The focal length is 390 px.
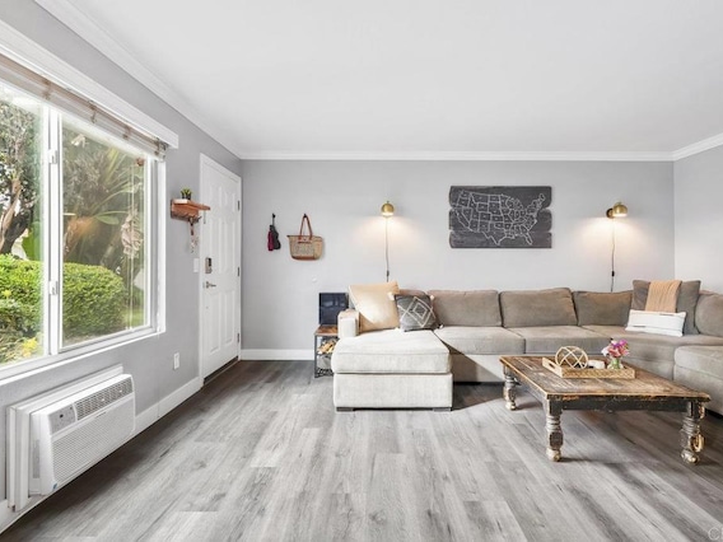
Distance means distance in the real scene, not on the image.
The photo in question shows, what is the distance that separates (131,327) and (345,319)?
5.80 ft

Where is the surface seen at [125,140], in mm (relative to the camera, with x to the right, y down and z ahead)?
(-1552, -857, 2554)

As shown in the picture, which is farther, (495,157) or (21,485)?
(495,157)

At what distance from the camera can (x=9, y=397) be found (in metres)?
1.75

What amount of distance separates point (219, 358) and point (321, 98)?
8.96ft

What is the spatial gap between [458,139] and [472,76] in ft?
4.59

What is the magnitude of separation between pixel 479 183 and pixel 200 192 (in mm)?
3090

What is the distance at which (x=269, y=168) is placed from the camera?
15.2 ft

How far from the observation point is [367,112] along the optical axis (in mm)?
3358

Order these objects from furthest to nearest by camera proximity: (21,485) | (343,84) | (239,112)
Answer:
(239,112) > (343,84) > (21,485)

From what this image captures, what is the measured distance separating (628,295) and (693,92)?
2140mm

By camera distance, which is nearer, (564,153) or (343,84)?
(343,84)

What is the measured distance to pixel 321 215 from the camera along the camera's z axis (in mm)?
4623

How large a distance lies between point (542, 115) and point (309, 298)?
305 cm

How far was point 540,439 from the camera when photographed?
8.50 ft

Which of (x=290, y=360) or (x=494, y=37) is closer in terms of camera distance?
(x=494, y=37)

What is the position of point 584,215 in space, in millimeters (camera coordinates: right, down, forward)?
(2652, -656, 4593)

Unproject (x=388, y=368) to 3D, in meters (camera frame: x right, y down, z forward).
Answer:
(0.22, 0.77, 3.08)

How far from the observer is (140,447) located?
2479 millimetres

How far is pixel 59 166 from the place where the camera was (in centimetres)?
211

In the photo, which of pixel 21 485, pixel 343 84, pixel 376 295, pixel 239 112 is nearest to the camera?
pixel 21 485

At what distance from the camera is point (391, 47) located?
2355 millimetres

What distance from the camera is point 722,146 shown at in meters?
3.96
